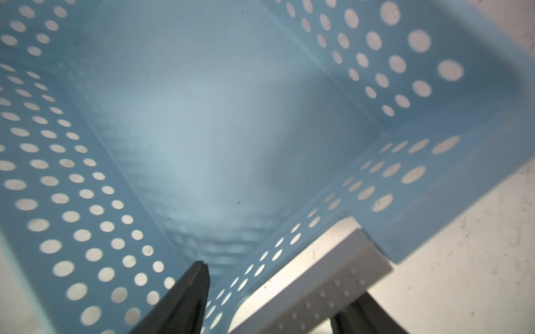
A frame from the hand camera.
Where does the light blue basket at <203, 127> sit relative to the end effector, in its frame, along all three axes in millimeters? Reply in plain English. Estimate: 53 mm to the left, 42 mm up and 93 mm forward.
